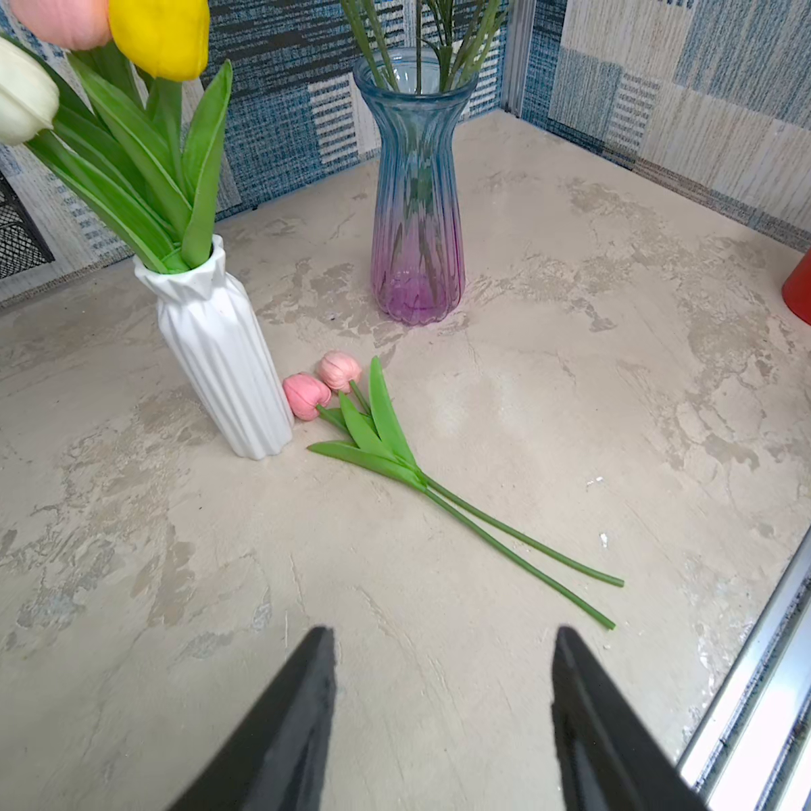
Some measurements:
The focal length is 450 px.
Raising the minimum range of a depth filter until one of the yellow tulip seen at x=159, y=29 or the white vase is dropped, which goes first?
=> the yellow tulip
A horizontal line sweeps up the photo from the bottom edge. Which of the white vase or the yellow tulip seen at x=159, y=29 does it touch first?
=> the white vase
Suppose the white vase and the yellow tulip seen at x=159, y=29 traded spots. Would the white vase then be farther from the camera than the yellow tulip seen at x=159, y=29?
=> no
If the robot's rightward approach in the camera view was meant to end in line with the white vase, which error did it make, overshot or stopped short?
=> overshot
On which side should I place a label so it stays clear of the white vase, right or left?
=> right
